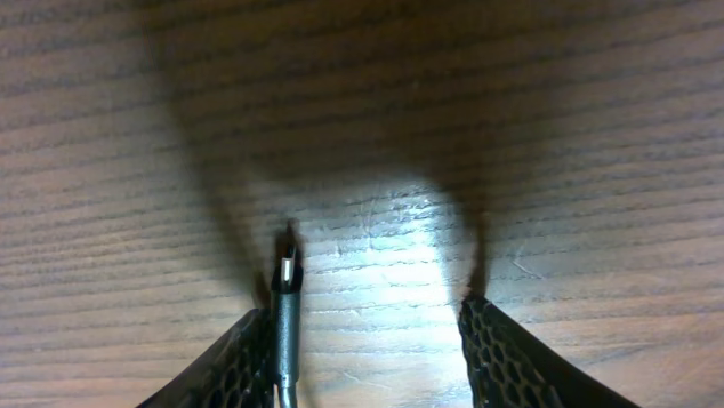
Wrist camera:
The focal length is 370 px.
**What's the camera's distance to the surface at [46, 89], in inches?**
2.5 in

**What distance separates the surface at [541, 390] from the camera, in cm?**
6.1 cm

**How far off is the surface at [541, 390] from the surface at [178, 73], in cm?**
8.0 cm

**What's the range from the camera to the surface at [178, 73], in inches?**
2.4 in

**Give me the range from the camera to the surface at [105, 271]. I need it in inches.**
3.5 in

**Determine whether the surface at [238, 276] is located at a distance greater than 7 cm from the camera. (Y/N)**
Y

